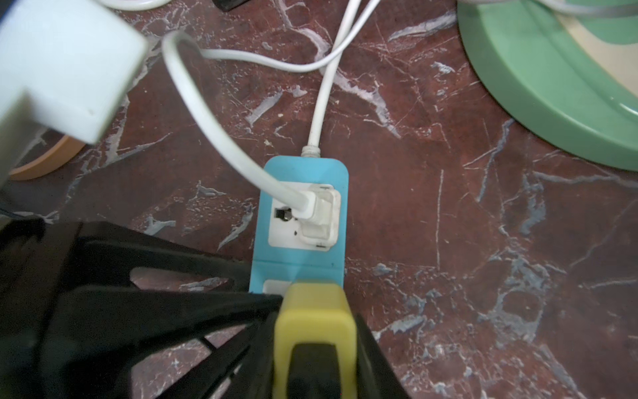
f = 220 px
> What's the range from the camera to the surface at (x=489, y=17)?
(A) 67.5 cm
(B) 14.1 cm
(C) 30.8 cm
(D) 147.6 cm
B
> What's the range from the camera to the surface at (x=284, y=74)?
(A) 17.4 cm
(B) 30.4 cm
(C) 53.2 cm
A
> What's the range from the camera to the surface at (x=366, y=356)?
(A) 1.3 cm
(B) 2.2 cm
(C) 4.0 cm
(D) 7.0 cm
D
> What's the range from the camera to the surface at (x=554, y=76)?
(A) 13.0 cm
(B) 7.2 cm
A
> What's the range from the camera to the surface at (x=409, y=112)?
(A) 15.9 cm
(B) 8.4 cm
A
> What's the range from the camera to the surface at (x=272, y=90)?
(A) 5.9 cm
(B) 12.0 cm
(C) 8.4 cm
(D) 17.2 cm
D
